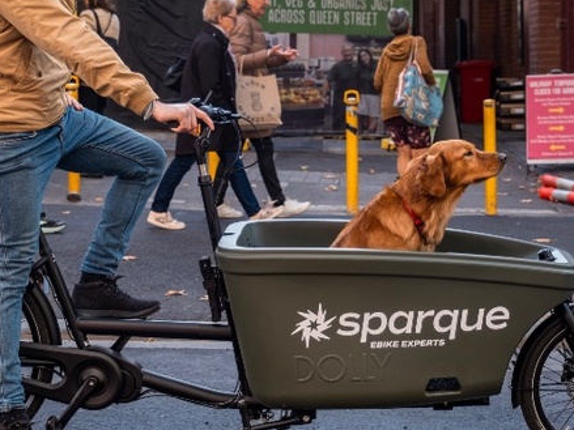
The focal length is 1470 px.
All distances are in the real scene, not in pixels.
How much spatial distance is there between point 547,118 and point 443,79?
2738 millimetres

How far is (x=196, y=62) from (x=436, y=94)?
10.1 ft

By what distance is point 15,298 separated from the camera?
4757 millimetres

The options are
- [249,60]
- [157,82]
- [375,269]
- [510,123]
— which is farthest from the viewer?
[510,123]

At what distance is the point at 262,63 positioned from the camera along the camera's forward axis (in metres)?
11.8

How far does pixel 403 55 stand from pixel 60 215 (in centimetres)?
342

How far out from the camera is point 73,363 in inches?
190

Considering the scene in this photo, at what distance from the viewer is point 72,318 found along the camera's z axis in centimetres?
489

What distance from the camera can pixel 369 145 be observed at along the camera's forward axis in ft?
61.8

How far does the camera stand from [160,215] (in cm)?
1085

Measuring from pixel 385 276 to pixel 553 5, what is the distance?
1618cm

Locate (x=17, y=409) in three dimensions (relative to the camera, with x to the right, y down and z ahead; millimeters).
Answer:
(-877, 634, 4793)

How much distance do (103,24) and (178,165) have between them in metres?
2.80

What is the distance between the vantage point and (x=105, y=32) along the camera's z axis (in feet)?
43.1

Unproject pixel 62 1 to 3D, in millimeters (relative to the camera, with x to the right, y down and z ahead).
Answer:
(-745, -706, 4825)

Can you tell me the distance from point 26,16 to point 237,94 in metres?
7.11

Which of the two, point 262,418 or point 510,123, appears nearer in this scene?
point 262,418

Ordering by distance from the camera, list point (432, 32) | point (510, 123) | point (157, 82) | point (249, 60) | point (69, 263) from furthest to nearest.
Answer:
1. point (432, 32)
2. point (510, 123)
3. point (157, 82)
4. point (249, 60)
5. point (69, 263)

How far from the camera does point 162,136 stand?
18803 millimetres

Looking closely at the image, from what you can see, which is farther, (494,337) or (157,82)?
(157,82)

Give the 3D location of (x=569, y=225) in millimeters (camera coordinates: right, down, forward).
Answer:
(2184, 79, 11425)

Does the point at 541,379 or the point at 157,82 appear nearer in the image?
the point at 541,379

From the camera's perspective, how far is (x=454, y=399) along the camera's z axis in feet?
15.5
